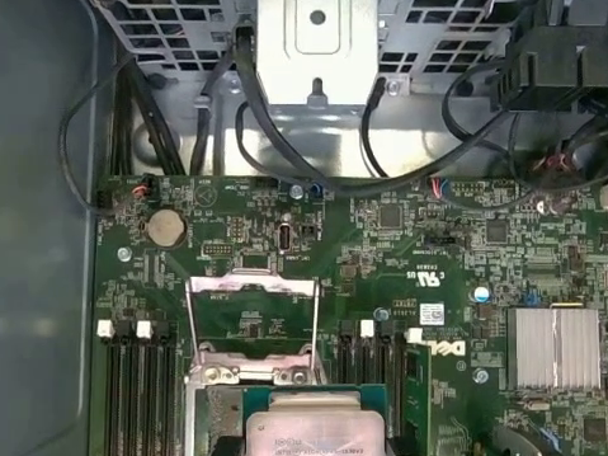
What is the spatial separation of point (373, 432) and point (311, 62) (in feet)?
0.457

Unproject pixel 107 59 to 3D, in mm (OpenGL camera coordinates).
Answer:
(-111, 95, -287)

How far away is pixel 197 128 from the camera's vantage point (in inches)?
11.73

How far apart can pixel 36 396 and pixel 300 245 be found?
147mm

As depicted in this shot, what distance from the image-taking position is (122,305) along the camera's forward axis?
0.270m

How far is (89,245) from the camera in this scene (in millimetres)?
268

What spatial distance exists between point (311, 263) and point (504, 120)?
12.5 cm

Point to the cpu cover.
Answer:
[253, 286]

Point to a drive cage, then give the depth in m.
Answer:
(317, 28), 0.206 m

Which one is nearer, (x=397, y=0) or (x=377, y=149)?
(x=397, y=0)

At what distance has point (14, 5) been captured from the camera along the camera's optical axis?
0.201m

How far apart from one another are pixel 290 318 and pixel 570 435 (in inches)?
6.39

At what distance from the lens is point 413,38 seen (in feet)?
0.847

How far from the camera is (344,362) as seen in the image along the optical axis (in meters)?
0.263

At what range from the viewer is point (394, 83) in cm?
30.0

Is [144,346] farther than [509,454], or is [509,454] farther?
[144,346]

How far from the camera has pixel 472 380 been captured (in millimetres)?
267

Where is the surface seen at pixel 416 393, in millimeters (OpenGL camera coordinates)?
(55, -81, -244)

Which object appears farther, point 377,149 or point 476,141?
point 377,149
